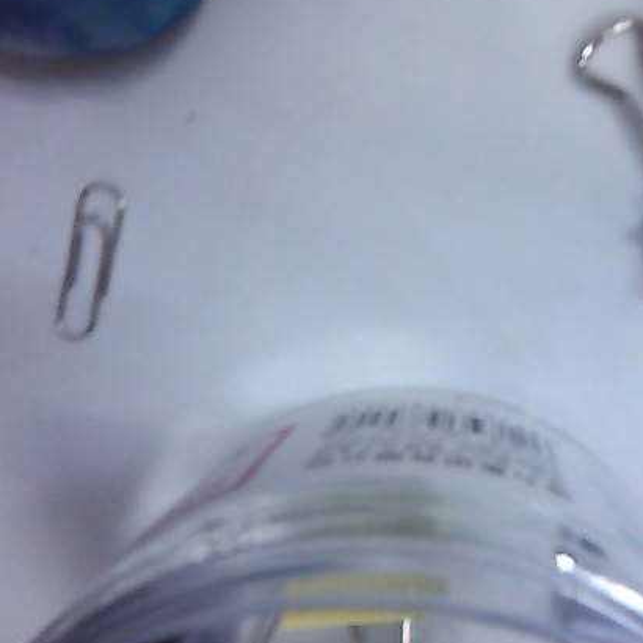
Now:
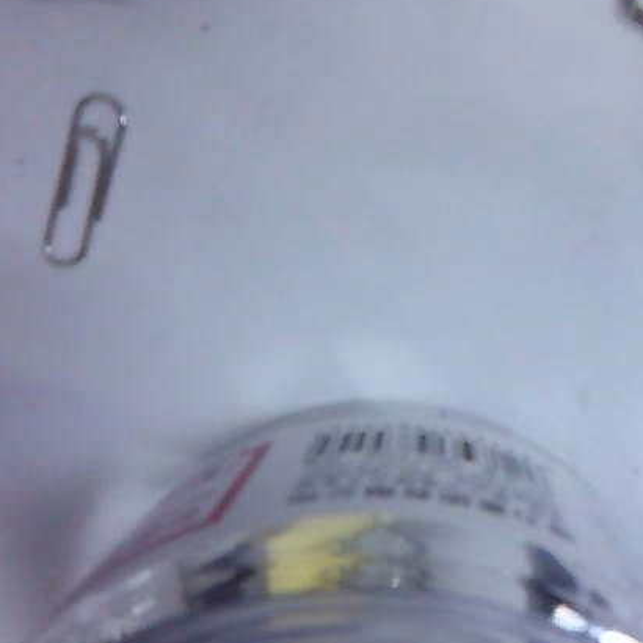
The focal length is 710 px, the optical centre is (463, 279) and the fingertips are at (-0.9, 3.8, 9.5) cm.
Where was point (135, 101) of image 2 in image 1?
[131, 183]
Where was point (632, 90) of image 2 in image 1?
[589, 150]
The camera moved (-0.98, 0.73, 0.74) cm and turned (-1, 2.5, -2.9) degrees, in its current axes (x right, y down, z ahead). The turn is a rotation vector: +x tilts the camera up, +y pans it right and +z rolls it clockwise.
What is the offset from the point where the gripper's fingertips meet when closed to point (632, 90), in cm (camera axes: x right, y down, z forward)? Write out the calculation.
Same point in image 1: (589, 150)
Lens distortion: small
Corrected for the turn = (589, 150) rotated by (1, -2.5, 2.9) degrees = (564, 144)
Shift in x = 564 − 632 = -68 px
Pixels from centre = 564 − 463 = 101 px
Depth = (focal length × move right − pixels from centre × move ahead) ÷ shift = (710 × (-0.98) − 101 × 0.74) ÷ (-68) = (-695.8 − 74.74) ÷ (-68) = -770.54 ÷ (-68) = 11.3 cm
Right of the camera = (x − centre x) × depth ÷ focal length = (632 − 463) × 11.3 ÷ 710 = 2.7 cm
Down from the camera = (y − centre y) × depth ÷ focal length = (90 − 279) × 11.3 ÷ 710 = -3.0 cm
Offset = (right, down, depth) − fingertips = (2.7, -3.0, 11.3) − (-0.9, 3.8, 9.5) = (3.6, -6.8, 1.8) cm
Between the fingers? no
